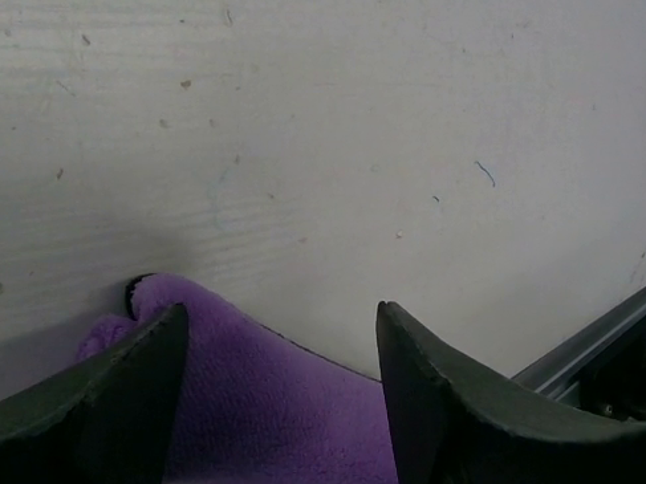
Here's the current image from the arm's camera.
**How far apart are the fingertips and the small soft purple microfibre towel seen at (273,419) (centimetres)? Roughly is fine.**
3 centimetres

